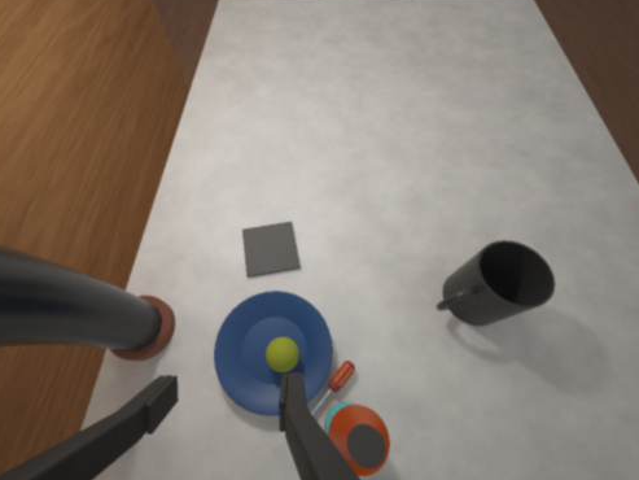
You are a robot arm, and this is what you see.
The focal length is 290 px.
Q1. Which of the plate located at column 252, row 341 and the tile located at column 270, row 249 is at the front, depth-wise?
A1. the plate

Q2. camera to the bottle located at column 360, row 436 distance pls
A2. about 23.5 cm

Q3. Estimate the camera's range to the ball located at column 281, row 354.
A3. about 34.3 cm

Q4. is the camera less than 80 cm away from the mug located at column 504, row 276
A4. yes

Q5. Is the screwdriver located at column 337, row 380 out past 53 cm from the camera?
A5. no

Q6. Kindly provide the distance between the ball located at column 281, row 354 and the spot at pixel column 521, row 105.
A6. about 68.2 cm

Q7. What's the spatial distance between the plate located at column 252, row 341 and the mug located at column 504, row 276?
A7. about 36.3 cm

